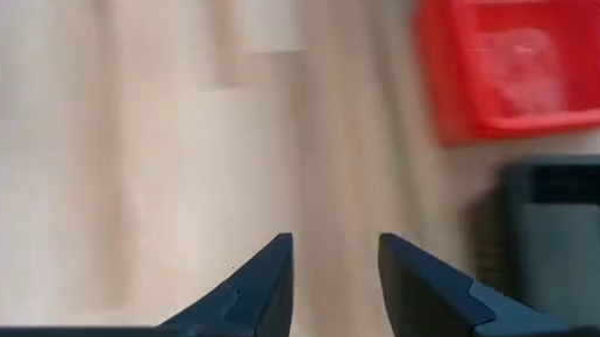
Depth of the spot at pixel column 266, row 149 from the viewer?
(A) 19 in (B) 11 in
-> B
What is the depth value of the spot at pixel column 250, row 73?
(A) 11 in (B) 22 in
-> A
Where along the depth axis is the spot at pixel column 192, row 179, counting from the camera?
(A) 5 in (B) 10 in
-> B
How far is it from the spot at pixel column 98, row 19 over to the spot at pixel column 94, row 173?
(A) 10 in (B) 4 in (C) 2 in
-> B
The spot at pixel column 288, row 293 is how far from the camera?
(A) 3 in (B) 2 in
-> A
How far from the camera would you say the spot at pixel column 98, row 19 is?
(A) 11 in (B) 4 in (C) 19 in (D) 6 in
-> A
